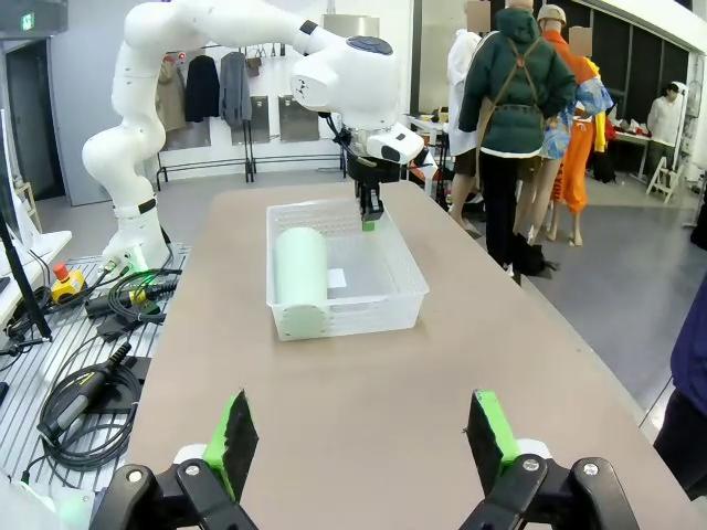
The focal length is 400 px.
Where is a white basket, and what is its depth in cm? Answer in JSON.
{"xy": [381, 297], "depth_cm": 50.7}
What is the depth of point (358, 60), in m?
0.49
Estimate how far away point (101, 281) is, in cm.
83.7
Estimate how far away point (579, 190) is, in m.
2.52
